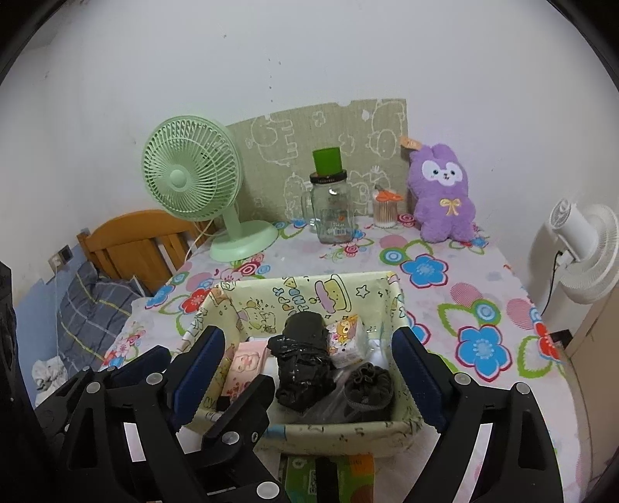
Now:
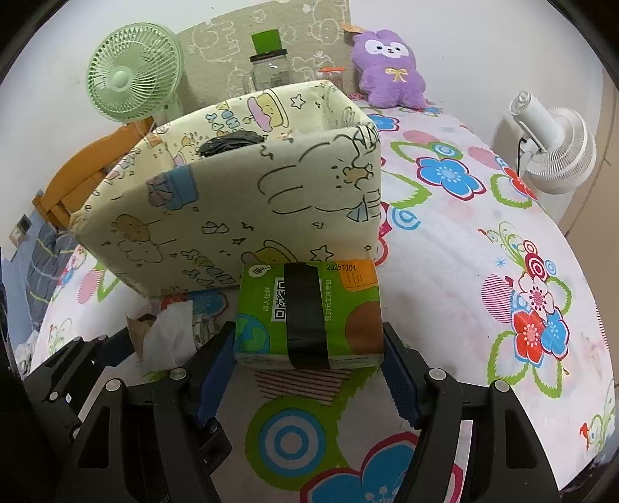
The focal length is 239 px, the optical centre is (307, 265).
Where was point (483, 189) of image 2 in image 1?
[509, 362]
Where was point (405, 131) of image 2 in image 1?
[452, 285]
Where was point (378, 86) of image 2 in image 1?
[432, 220]
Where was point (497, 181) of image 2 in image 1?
[525, 348]
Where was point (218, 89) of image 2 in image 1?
[275, 193]
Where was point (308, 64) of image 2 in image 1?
[365, 179]
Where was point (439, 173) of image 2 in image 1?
[475, 349]
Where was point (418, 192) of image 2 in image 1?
hidden
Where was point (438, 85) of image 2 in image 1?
[486, 201]
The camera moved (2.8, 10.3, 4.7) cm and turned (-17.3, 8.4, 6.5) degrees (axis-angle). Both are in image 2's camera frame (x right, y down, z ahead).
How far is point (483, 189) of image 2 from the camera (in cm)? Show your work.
Match in image 1: (509, 362)
Lens distortion: too large to triangulate
Depth by eye ≈ 19.2 cm
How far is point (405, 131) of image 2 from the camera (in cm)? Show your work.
Match in image 1: (452, 285)
Lens distortion: too large to triangulate
Depth by eye ≈ 28.6 cm
